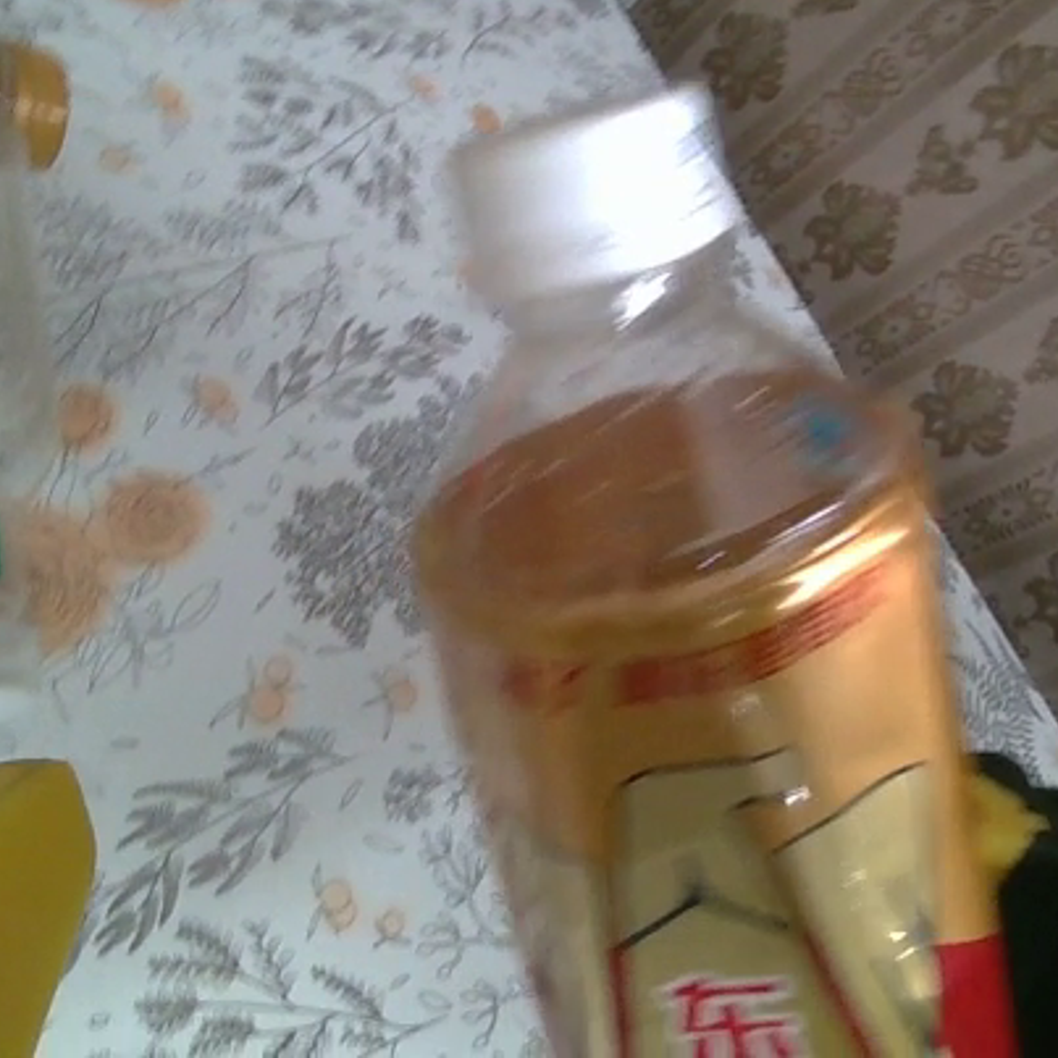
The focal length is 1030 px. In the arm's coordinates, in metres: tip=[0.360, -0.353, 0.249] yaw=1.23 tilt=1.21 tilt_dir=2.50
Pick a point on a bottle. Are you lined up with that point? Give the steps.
Bottle: at (676, 557)
Going straight down, the gripper lands at: (8, 1048)
Gap right in the picture: about 0.004 m
Gap up in the picture: about 0.023 m
Picture right, in the arm's axes = (cos(yaw), sin(yaw)) = (cos(1.23), sin(1.23)) = (0.334, 0.942)
Picture up, in the arm's axes = (-sin(yaw), cos(yaw)) = (-0.942, 0.334)
Move = gap right * picture right + gap up * picture up = 0.004 * (0.334, 0.942) + 0.023 * (-0.942, 0.334) = (-0.020, 0.011) m
Target = tip + move = (0.360, -0.353) + (-0.020, 0.011) = (0.340, -0.342) m
Distance to move = sqrt((-0.020)^2 + 0.011^2) = 0.023 m
Lined up (within 0.02 m)? 0.023 >= 0.02, so no
